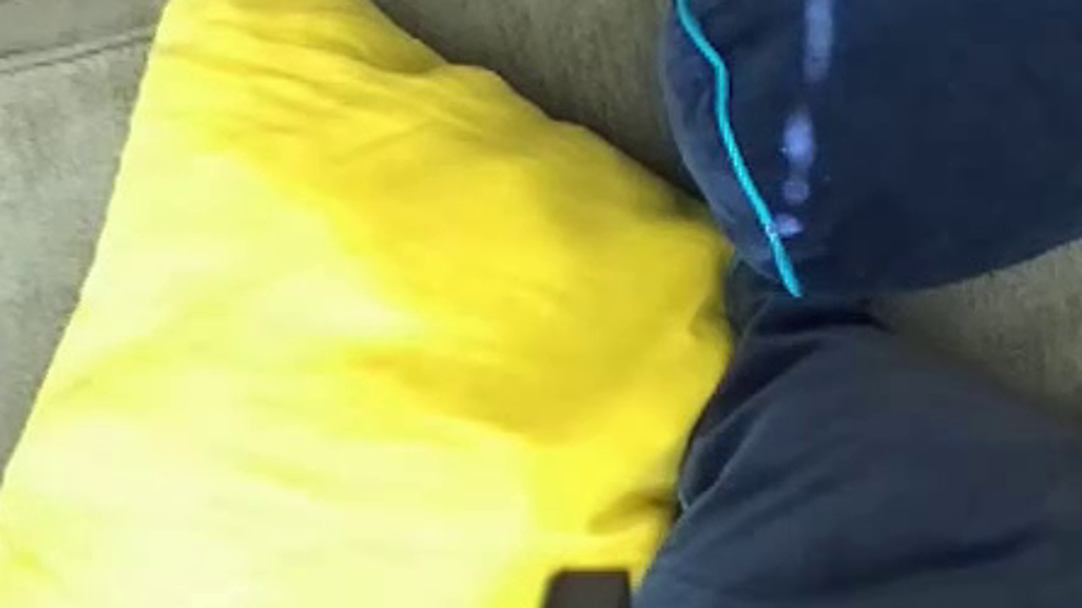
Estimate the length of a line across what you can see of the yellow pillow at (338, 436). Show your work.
Real span ~ 28.3 cm
Endpoints: (64, 336), (648, 551)
Apparent span = sqrt((648 - 64)**2 + (551 - 336)**2) = 622 px
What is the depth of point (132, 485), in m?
0.768
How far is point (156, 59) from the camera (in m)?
0.778
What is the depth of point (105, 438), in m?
0.775
